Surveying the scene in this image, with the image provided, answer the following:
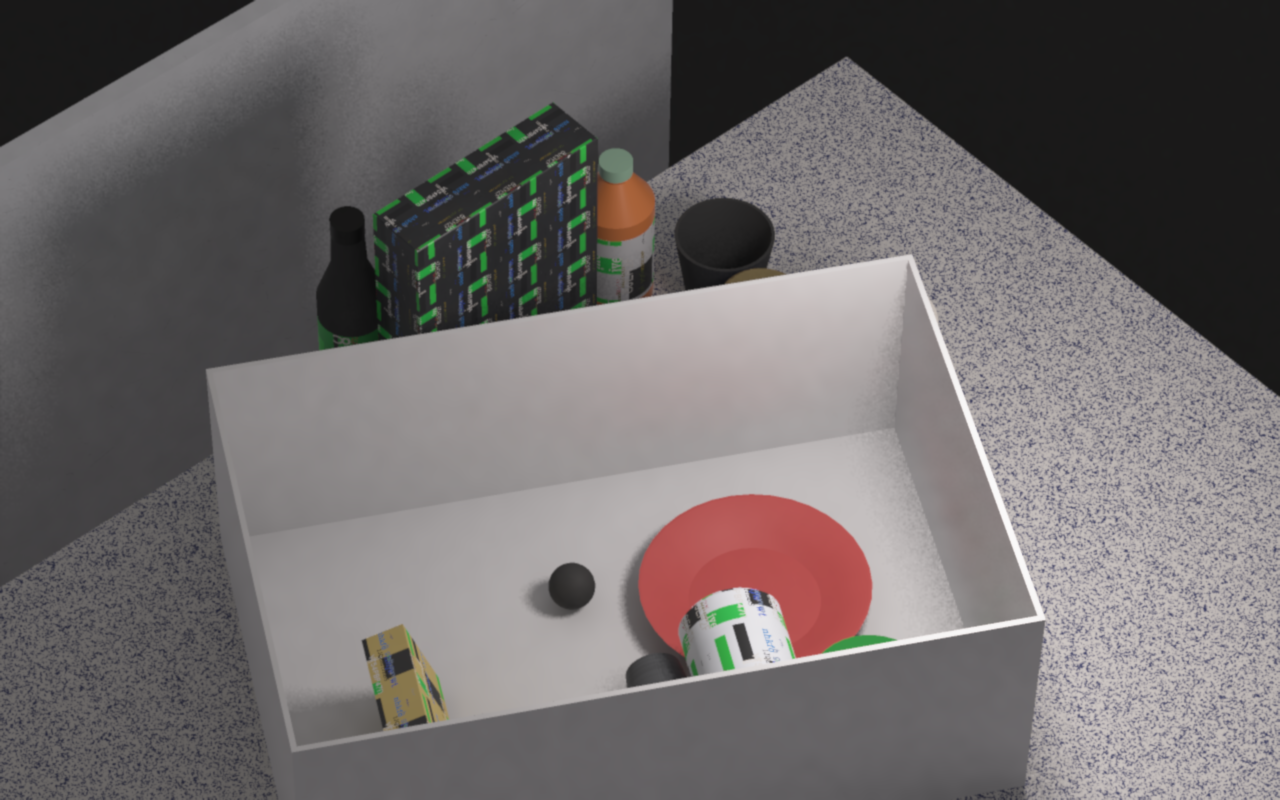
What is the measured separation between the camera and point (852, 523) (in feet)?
13.002

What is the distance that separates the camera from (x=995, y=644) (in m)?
3.629

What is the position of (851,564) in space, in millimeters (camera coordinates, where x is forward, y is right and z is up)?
(3909, 179, -139)

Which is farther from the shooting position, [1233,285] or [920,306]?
[1233,285]

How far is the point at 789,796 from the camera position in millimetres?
3721

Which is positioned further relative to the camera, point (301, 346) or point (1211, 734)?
point (301, 346)

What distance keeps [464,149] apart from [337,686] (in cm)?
79.6

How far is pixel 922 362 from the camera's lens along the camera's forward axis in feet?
12.734

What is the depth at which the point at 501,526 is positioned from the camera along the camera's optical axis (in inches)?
155.76

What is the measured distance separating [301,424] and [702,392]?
1.143 feet

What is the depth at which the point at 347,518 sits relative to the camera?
3.958 meters

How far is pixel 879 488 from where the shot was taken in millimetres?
3989

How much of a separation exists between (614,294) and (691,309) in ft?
0.830

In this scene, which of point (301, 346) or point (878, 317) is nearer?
point (878, 317)

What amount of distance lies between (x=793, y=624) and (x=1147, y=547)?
12.58 inches

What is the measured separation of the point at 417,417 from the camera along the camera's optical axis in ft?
12.728

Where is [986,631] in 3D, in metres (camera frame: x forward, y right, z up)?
(3.614, 0.272, -0.181)

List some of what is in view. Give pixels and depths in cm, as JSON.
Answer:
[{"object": "plate", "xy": [761, 559], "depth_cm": 393.1}, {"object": "box", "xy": [493, 233], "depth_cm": 388.0}]
